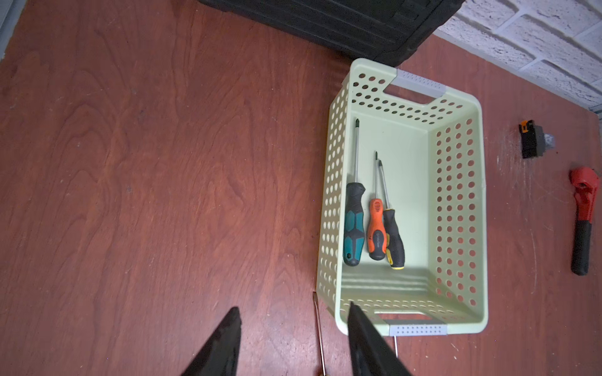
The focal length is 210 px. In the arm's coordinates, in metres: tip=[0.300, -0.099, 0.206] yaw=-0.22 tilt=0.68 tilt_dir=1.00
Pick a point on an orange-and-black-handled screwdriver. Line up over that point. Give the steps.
Orange-and-black-handled screwdriver: pixel (377, 240)
Spot straight below the gripper: (258, 254)
Offset right in the image ≈ 0.166 m
Offset up in the image ≈ 0.016 m
Image right, in the arm's axes = (cos(yaw), sin(yaw)) = (cos(-0.22), sin(-0.22)) = (0.976, -0.218)
Image up, in the arm's axes = (-sin(yaw), cos(yaw)) = (0.218, 0.976)
Move = offset right * image right + offset up * image up = 0.166 * (0.976, -0.218) + 0.016 * (0.218, 0.976) = (0.166, -0.021) m
Target = tip + move = (0.300, -0.099) + (0.166, -0.021) = (0.466, -0.120) m
Distance to move = sqrt(0.166^2 + (-0.021)^2) = 0.167 m
Lined up to begin with (within 0.02 m)? 0.167 >= 0.02, so no
